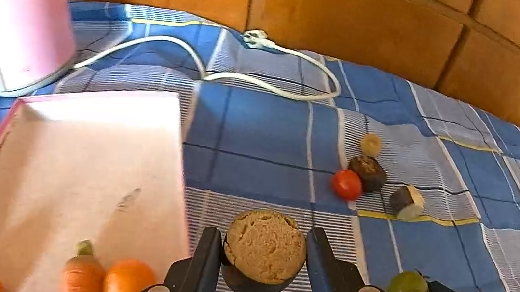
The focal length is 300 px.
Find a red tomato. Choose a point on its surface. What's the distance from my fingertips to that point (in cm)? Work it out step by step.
Where the fingertips would meet: at (261, 235), depth ≈ 13.1 cm
Red tomato: at (344, 182), depth ≈ 27.2 cm
Ahead = object depth - fingertip depth = 27.2 - 13.1 = 14.1 cm
Right of the fingertips ≈ 7.7 cm
Down from the fingertips ≈ -1.0 cm
Straight-line distance = √(ahead² + right² + down²) = √(14.1² + 7.7² + (-1.0)²) = 16.1 cm
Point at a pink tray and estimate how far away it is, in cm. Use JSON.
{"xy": [72, 167], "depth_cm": 23.3}
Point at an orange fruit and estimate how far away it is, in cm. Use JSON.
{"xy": [126, 278], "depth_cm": 15.5}
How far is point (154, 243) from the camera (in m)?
0.205
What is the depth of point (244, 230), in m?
0.115
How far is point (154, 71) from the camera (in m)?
0.331
